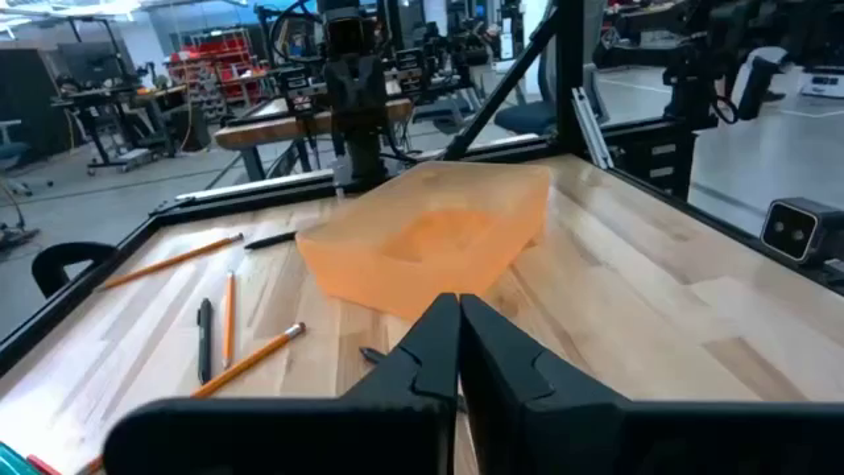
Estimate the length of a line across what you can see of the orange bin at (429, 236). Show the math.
True size ≈ 28.0 cm
Edge pixels: (328, 293), (549, 175)
Size in pixels = √((549 - 328)² + (293 - 175)²) = 251 px
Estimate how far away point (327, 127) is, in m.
1.728
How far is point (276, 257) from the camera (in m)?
0.555
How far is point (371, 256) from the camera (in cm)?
37.6
